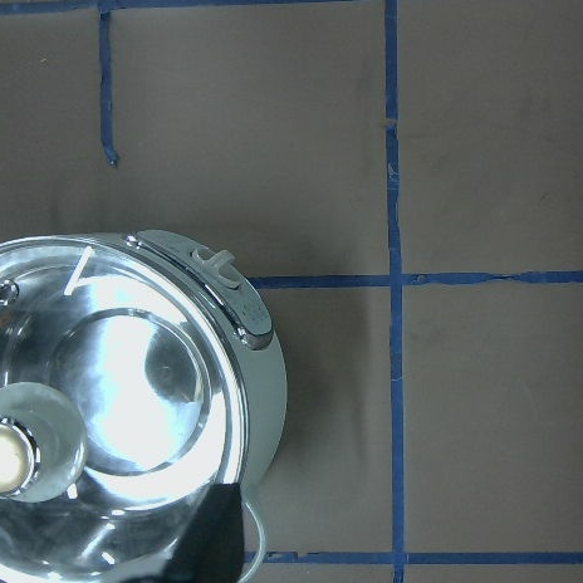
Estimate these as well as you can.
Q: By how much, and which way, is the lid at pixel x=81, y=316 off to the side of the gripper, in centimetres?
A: It comes to 23.5 centimetres to the left.
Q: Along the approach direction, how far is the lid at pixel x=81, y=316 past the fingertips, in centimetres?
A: Looks like 28.7 centimetres.
